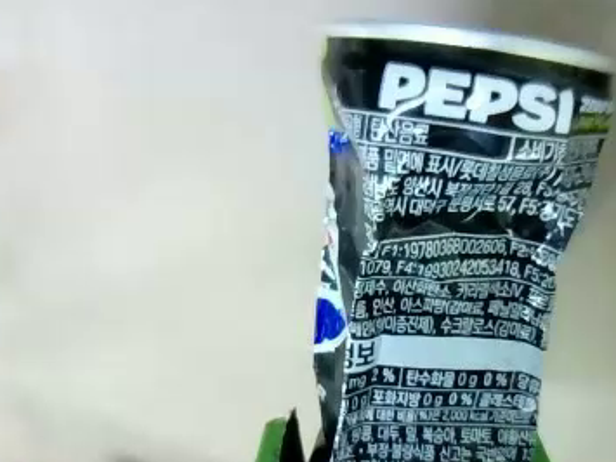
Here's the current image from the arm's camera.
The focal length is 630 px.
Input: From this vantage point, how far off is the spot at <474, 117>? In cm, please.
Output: 9.5 cm
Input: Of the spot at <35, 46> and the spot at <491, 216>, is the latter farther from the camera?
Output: no
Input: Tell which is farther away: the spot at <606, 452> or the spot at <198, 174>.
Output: the spot at <198, 174>
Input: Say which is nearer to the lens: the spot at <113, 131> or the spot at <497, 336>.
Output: the spot at <497, 336>
